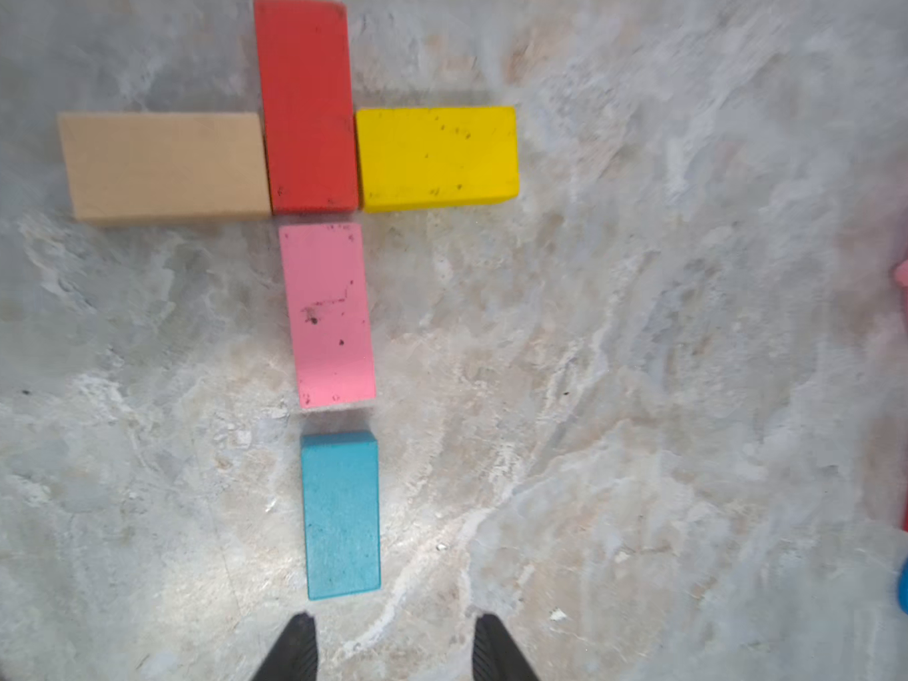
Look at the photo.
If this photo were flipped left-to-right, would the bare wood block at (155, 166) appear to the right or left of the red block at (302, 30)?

Right

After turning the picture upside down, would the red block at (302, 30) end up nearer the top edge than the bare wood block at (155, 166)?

No

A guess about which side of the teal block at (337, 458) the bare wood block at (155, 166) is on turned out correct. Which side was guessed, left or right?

Left

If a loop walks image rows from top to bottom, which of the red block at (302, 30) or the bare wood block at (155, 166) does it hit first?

The red block

